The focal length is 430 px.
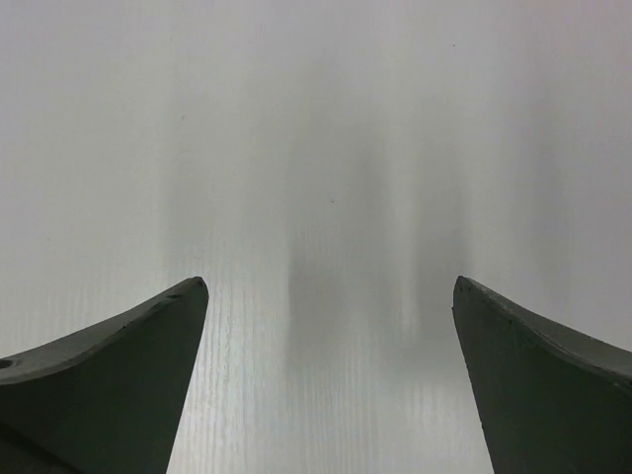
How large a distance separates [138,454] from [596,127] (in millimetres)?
230

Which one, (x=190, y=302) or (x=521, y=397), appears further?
(x=190, y=302)

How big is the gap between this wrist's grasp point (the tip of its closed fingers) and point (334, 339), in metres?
0.064

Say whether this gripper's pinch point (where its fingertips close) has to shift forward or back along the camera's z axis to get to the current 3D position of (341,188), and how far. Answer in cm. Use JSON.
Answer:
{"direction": "forward", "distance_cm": 6.3}

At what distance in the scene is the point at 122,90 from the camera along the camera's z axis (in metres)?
0.231

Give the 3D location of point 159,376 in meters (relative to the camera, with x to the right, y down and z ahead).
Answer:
(-0.040, 0.036, 0.111)

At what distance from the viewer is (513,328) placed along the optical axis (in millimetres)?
99

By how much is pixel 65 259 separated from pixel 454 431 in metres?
0.212

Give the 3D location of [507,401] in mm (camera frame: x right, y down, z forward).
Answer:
(48, 41, 104)

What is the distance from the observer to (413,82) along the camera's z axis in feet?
0.703

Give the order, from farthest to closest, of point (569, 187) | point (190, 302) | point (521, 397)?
point (569, 187)
point (190, 302)
point (521, 397)

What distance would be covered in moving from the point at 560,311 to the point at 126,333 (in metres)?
0.186

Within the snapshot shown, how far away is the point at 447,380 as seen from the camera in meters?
0.197

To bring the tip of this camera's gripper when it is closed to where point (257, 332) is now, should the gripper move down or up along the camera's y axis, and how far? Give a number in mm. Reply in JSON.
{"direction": "down", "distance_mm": 29}

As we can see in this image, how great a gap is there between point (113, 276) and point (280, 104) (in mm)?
123

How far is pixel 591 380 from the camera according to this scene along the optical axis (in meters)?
0.069

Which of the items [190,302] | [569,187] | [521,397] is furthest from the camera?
[569,187]

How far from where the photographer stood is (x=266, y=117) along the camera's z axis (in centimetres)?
22.1

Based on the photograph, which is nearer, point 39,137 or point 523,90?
point 523,90

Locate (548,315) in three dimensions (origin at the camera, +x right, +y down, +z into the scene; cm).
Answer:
(10.9, 3.7, 19.5)

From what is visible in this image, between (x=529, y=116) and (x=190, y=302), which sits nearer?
(x=190, y=302)

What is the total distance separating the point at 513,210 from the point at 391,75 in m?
0.091

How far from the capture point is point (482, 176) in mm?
205

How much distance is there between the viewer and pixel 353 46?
0.721 ft

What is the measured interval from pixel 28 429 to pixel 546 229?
0.207 m

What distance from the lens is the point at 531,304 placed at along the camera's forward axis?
0.196 meters

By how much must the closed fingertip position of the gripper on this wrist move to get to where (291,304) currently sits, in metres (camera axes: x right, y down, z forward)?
(-0.016, 0.015, 0.060)
